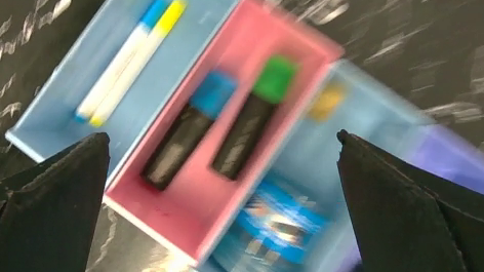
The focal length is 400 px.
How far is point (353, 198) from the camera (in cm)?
13.4
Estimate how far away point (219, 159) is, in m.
0.323
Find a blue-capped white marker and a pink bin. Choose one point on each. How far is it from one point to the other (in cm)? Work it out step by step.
Blue-capped white marker: at (158, 5), depth: about 33.4 cm
Pink bin: at (186, 218), depth: about 32.0 cm
Gap in the image plane: about 17.4 cm
Depth gap = 33.4 - 32.0 = 1.4 cm
Total distance = sqrt(gap in the image plane^2 + depth gap^2) = sqrt(17.4^2 + 1.4^2) = 17.5 cm
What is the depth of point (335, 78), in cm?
29.2
